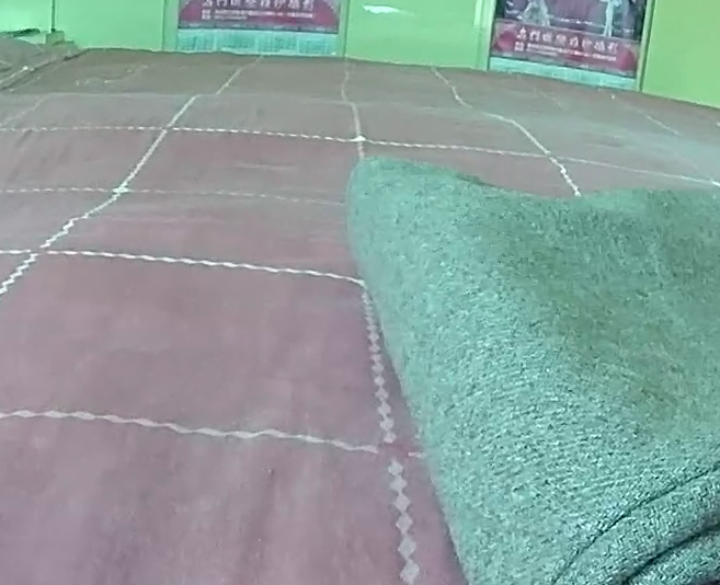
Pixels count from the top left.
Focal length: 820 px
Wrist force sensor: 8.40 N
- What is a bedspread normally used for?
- Covering a bed
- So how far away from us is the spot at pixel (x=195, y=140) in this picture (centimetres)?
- Approximately 62 cm
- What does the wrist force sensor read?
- The wrist force sensor reads 8.40 N.
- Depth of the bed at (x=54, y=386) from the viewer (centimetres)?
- Approximately 24 cm
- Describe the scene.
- A wide surface covered in pinkish-red fabric with a pale grid pattern fills most of the view. A thick, folded grey-green textile lies on the right. Behind them is a bright green background with two panels showing pictures and writing.
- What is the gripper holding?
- No gripper or grasp is visible
